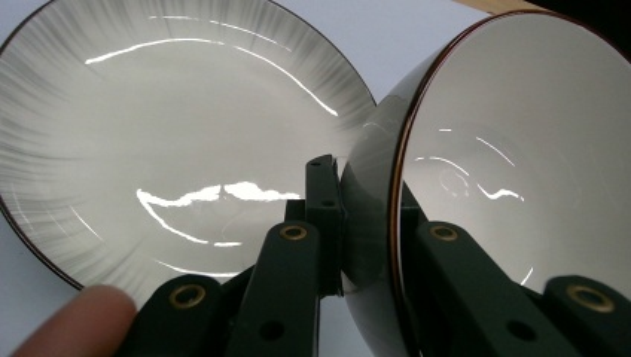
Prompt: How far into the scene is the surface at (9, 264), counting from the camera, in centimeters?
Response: 12

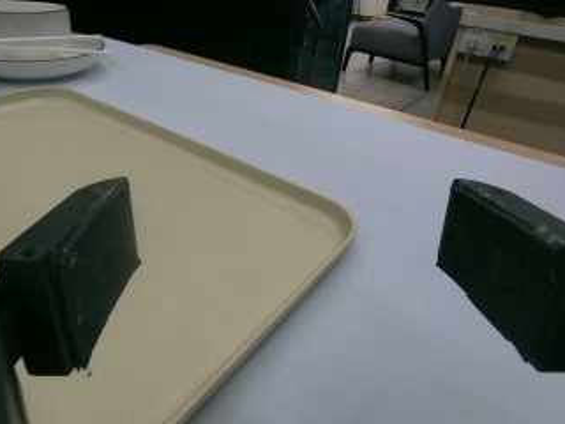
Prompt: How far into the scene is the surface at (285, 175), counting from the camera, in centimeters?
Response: 32

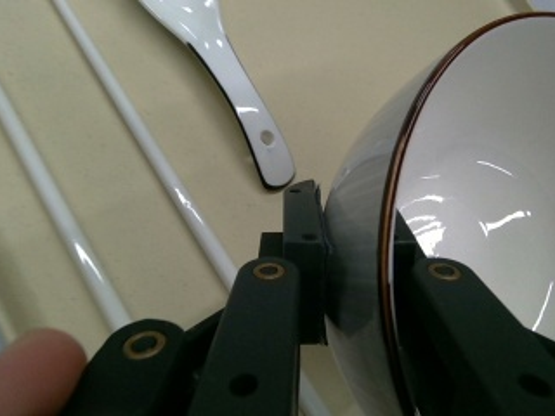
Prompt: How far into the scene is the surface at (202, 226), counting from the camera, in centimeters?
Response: 15

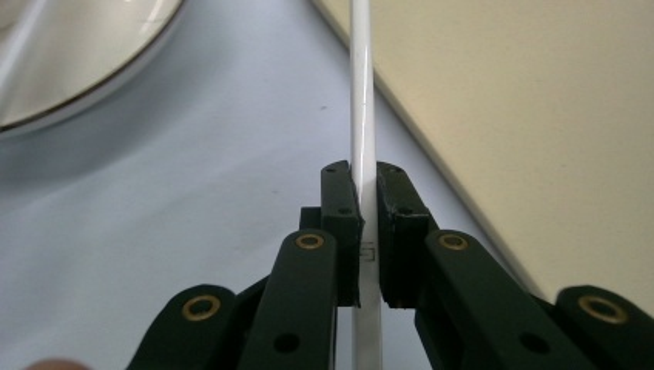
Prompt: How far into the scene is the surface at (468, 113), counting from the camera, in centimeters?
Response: 17

